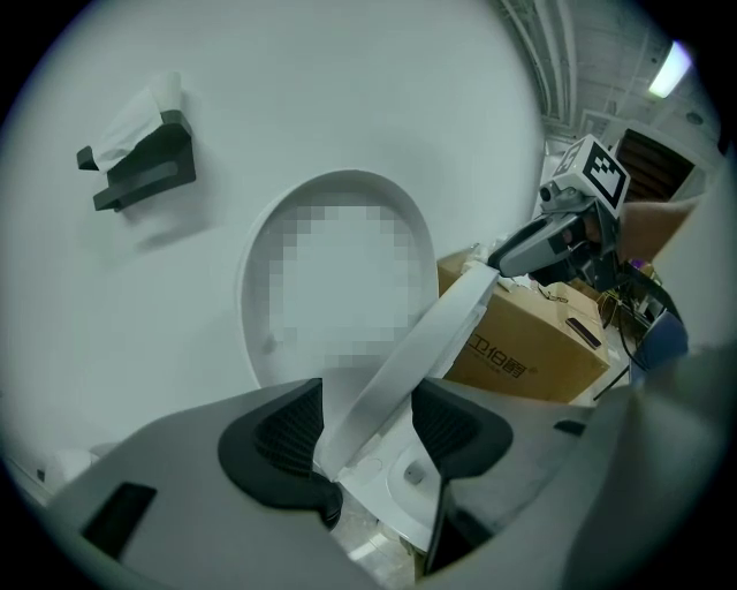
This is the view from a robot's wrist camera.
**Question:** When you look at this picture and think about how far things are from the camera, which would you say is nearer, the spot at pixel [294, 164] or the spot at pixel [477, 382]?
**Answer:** The spot at pixel [294, 164].

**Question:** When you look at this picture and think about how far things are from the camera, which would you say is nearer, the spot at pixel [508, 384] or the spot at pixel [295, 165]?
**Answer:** The spot at pixel [295, 165].

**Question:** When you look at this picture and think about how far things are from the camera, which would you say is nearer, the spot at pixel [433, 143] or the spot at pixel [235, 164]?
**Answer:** The spot at pixel [235, 164].

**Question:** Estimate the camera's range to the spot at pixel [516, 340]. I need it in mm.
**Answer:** Around 533 millimetres.

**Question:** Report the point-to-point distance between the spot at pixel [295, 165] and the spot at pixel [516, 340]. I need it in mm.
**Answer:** Around 865 millimetres.

